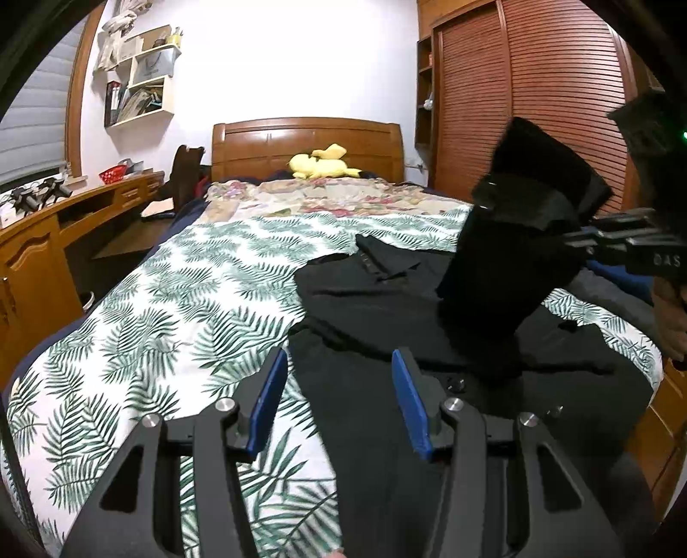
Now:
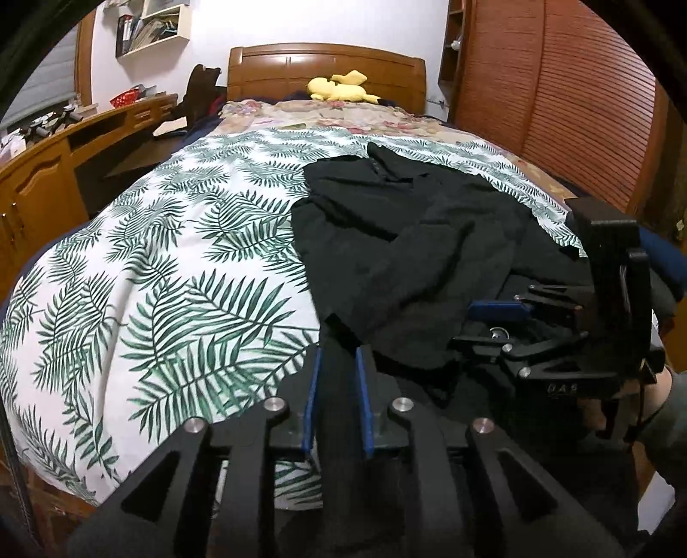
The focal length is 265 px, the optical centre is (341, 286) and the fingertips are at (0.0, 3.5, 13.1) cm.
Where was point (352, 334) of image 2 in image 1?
[367, 483]
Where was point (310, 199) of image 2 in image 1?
[306, 323]
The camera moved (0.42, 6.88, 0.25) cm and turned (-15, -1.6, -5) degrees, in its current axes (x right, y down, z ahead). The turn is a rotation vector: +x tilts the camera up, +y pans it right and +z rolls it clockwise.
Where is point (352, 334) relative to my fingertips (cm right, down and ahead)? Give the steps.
In image 1: (367, 483)
Lens distortion: too large to triangulate
Depth ≈ 15.5 cm
Right of the camera = (x - centre x) × depth / focal length = (352 - 341) × 15.5 / 265 = 0.6 cm
Down from the camera = (y - centre y) × depth / focal length = (334 - 286) × 15.5 / 265 = 2.8 cm
Offset = (right, down, depth) - fingertips = (0.6, 2.8, 15.5) - (0.0, 3.5, 13.1) = (0.6, -0.7, 2.4) cm
Between the fingers? no
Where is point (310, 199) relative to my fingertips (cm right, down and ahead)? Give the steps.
In image 1: (306, 323)
Lens distortion: too large to triangulate
Depth ≈ 32.6 cm
Right of the camera ≈ -4.0 cm
Down from the camera ≈ -11.2 cm
Offset = (right, down, depth) - fingertips = (-4.0, -11.2, 32.6) - (0.0, 3.5, 13.1) = (-4.0, -14.7, 19.5) cm
Between the fingers? no
